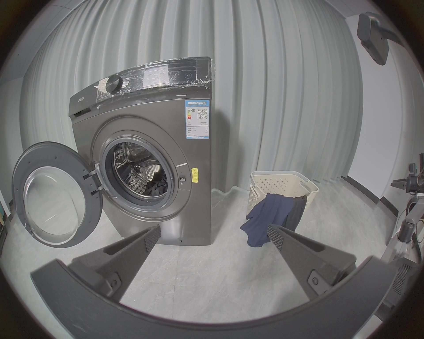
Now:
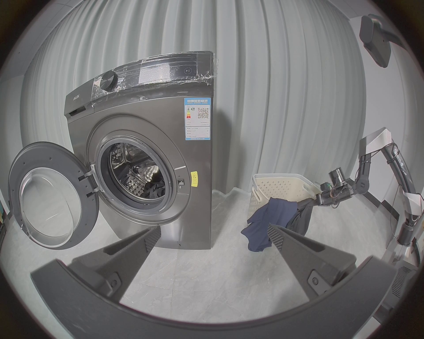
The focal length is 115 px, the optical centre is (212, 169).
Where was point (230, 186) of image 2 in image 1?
[230, 184]
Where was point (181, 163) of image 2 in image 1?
[183, 160]
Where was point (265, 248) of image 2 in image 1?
[264, 243]
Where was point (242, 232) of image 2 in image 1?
[241, 227]
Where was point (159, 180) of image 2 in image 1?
[160, 179]
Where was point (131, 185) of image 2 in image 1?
[133, 184]
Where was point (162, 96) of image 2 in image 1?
[164, 99]
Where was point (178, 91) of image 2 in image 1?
[179, 94]
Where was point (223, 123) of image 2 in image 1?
[222, 123]
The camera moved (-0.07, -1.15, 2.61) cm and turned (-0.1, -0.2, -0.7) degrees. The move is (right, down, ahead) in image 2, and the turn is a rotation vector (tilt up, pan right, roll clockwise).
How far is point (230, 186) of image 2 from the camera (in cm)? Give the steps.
In image 1: (230, 184)
Lens distortion: small
Corrected for the turn = (230, 184) rotated by (0.1, 0.2, 0.7) degrees = (230, 184)
Parallax in y = 184 - 186 = -2 px, too small to triangulate
Depth by eye ~ 102.3 cm
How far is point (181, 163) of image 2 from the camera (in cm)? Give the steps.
In image 1: (183, 160)
Lens distortion: small
Corrected for the turn = (183, 160) rotated by (0.1, 0.2, 0.7) degrees = (184, 159)
Parallax in y = 159 - 163 = -4 px, too small to triangulate
Depth by eye ~ 33.5 cm
